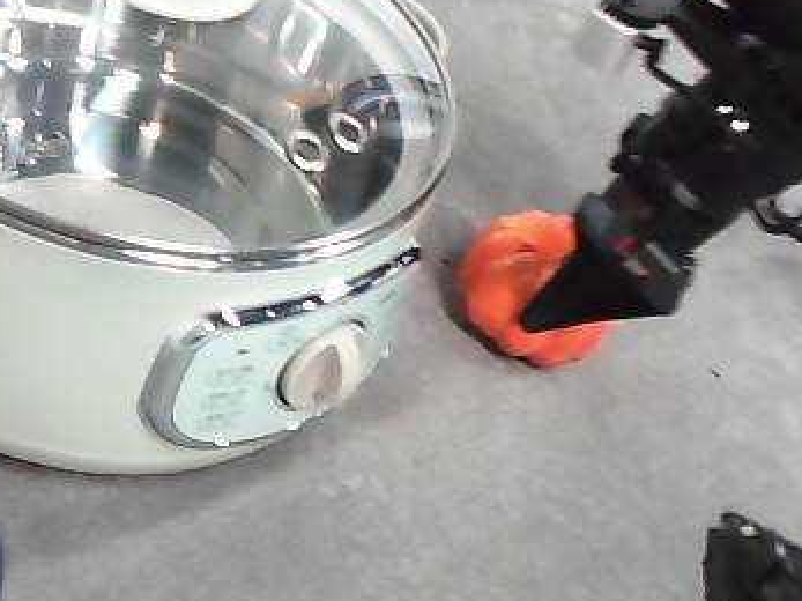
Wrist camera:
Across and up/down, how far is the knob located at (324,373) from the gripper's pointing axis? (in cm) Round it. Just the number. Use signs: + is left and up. 1, -7
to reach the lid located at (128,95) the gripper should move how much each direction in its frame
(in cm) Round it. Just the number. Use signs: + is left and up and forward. 11, 1, 38
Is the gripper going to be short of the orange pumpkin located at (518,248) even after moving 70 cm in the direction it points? No
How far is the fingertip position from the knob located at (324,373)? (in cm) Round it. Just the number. 25
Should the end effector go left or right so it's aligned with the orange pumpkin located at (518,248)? right
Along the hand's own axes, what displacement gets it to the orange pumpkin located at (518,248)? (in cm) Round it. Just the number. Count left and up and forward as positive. -8, -7, 38
